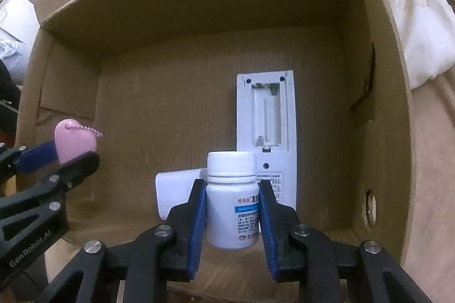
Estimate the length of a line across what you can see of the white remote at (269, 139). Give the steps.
Actual size ≈ 4.4 cm
Opposite edges: (236, 139), (296, 139)
Size in the image = 296 - 236 = 60 px
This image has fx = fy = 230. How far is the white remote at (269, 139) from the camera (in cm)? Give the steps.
Depth = focal length · actual size / size in the image = 230 · 4.4 / 60 = 16.9 cm
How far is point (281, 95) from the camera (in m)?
0.169
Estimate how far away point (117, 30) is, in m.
0.195
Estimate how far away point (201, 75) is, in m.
0.212
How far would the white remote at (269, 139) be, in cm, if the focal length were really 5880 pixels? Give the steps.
Depth = focal length · actual size / size in the image = 5880 · 4.4 / 60 = 431.2 cm
